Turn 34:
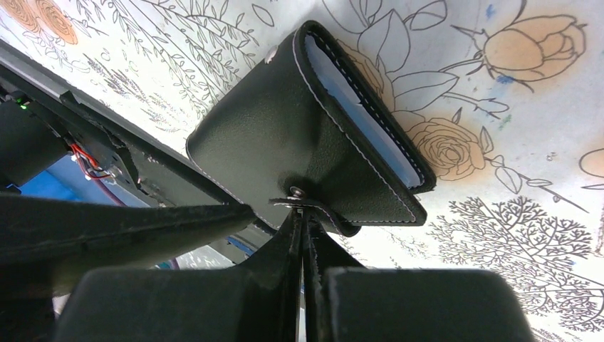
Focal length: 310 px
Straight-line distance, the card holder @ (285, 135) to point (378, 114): 4cm.
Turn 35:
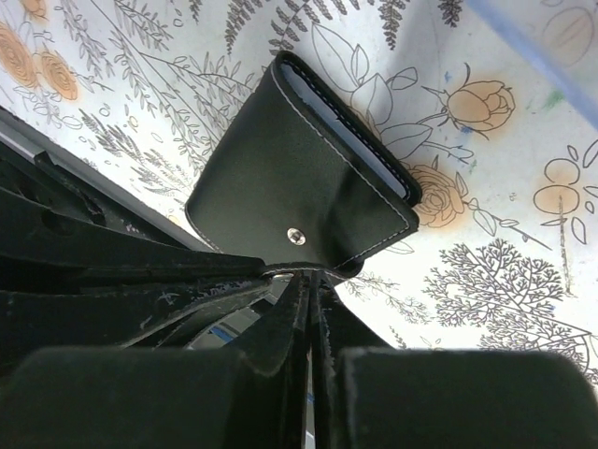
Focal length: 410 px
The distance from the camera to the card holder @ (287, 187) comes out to 16cm.
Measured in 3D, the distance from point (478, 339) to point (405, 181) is 9cm.
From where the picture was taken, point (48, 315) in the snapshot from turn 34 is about 10cm away.
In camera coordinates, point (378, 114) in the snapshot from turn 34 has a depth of 10cm.
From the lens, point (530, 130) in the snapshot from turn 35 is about 12cm away.
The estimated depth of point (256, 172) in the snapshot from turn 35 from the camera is 17cm.
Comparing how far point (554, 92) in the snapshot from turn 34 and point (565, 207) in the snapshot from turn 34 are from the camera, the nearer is point (554, 92) in the snapshot from turn 34.
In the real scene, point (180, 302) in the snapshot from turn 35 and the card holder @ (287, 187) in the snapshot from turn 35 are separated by 6cm, point to point.
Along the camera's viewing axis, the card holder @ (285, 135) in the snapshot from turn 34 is 12cm out.
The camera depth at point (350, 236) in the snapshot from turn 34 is 14cm.
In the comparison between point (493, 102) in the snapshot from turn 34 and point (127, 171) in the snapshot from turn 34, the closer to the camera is point (493, 102) in the snapshot from turn 34.
